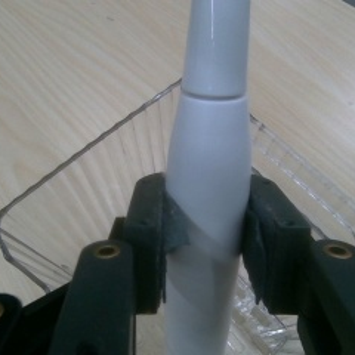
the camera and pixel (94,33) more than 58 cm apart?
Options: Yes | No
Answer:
No
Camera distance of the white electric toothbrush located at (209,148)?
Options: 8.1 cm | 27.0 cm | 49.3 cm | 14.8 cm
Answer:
8.1 cm
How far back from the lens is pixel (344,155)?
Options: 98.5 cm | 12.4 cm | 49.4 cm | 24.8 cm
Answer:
24.8 cm
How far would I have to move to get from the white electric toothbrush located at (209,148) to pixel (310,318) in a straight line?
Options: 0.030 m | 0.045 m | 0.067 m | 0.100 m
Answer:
0.045 m
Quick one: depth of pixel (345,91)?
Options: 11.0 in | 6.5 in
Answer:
11.0 in
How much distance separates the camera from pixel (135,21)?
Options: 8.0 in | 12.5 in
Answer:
12.5 in
